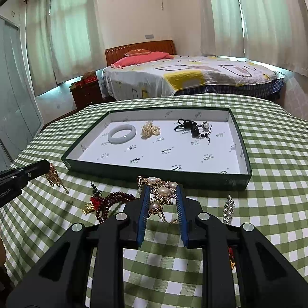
[INFO] direct distance the green tray at (238, 142)–the pearl brooch at (161, 191) (m): 0.182
[INFO] estimated depth of the silver brooch at (228, 209) (m): 0.154
[INFO] depth at the pearl brooch at (161, 191) (m): 0.120
[INFO] more distant: the green tray at (238, 142) or the surface at (98, 90): surface at (98, 90)
[INFO] the surface at (140, 277) depth (from camera) (m): 0.113
